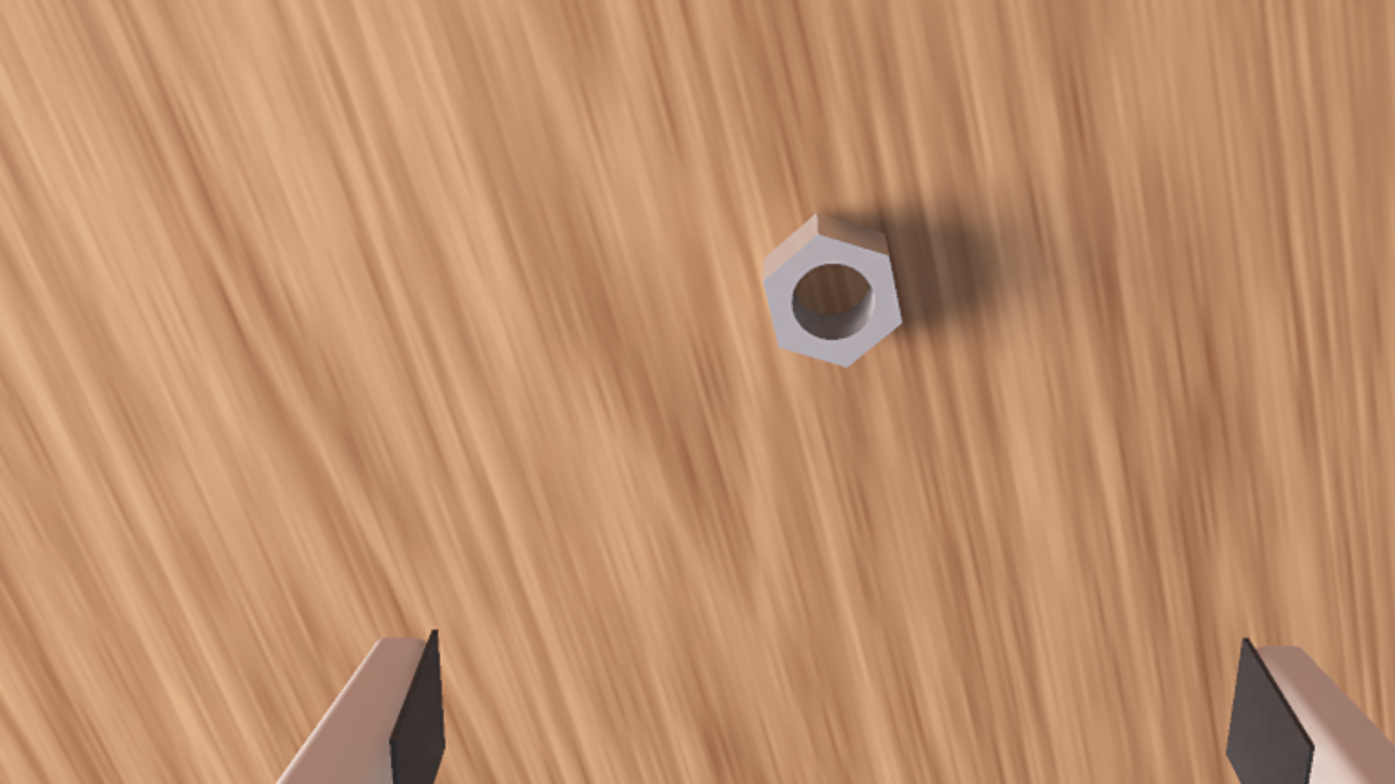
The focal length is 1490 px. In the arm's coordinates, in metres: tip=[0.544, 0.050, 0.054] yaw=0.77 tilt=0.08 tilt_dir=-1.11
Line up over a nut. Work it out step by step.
Nut: at (839, 328)
Going straight down, the gripper lands at: (819, 292)
Gap right in the picture ~ 0.003 m
Gap up in the picture ~ -0.003 m
Picture right, in the arm's axes = (cos(yaw), sin(yaw)) = (cos(0.77), sin(0.77)) = (0.718, 0.696)
Picture up, in the arm's axes = (-sin(yaw), cos(yaw)) = (-0.696, 0.718)
Move = gap right * picture right + gap up * picture up = 0.003 * (0.718, 0.696) + (-0.003) * (-0.696, 0.718) = (0.004, 0.000) m
Goal = tip + move = (0.544, 0.050) + (0.004, 0.000) = (0.548, 0.050) m
Length of the move = sqrt(0.004**2 + 0.000**2) = 0.004 m
Lined up before the move (within 0.02 m)? 0.004 < 0.02, so yes
